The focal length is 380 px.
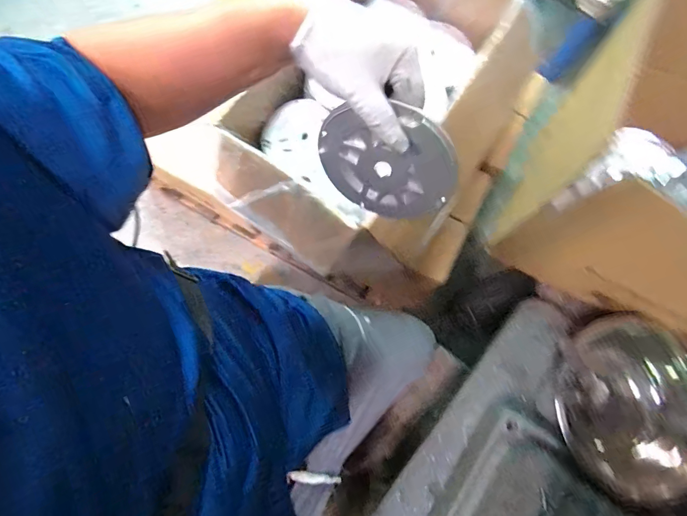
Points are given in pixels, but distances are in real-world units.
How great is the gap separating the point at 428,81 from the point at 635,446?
2.102ft

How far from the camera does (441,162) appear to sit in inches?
13.36

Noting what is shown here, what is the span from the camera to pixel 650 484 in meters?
0.504

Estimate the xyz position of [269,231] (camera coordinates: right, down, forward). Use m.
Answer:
(-0.113, -0.040, 0.584)

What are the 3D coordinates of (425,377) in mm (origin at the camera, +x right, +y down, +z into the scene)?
(192, 282, 896)

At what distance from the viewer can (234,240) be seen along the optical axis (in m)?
1.328

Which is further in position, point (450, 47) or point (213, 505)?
point (450, 47)

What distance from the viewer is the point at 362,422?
599 mm

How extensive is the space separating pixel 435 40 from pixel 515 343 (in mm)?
534

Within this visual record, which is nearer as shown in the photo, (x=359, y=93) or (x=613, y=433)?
(x=359, y=93)

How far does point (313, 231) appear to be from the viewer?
54.7 cm

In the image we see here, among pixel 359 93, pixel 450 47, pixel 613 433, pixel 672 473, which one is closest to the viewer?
pixel 359 93

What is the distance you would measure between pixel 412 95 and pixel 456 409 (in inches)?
18.11

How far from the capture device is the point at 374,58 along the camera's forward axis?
27.7cm

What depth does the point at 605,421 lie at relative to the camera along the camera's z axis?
0.583 m

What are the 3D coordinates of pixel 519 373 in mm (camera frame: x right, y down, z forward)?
(269, 176, 582)

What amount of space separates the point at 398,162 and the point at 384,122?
5.9 cm

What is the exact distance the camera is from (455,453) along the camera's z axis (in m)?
0.553

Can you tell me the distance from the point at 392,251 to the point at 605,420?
16.48 inches

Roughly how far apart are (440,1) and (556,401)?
2.226 ft

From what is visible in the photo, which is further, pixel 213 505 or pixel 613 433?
pixel 613 433

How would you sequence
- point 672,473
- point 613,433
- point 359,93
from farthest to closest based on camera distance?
point 613,433 → point 672,473 → point 359,93

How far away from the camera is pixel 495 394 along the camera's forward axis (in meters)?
0.572
